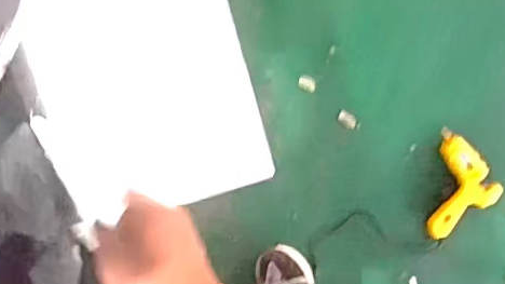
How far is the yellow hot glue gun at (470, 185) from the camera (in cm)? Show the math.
Endpoints: (456, 133), (438, 241)
True size ≈ 22.2 cm
Size in the image = √((456 - 438)² + (241 - 133)²) = 109 px
Focal length ≈ 610 px
Depth = focal length · true size / size in the image = 610 · 22.2 / 109 = 124.2 cm
